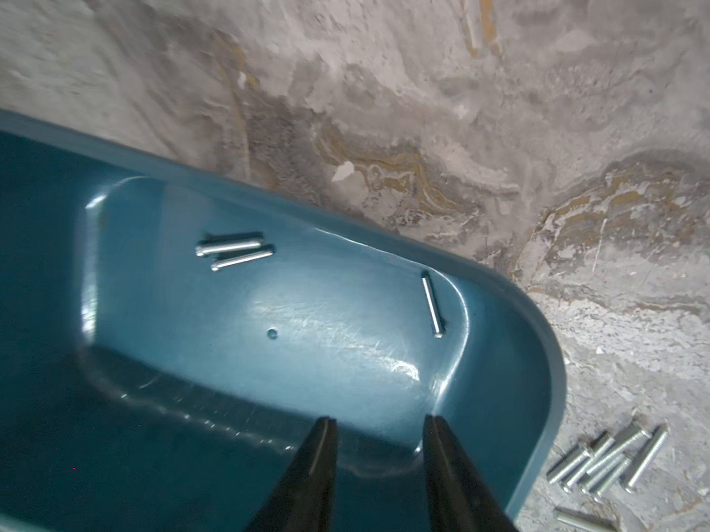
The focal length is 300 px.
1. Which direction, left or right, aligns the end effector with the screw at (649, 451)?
Right
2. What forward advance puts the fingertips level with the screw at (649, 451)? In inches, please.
Roughly 2.1 in
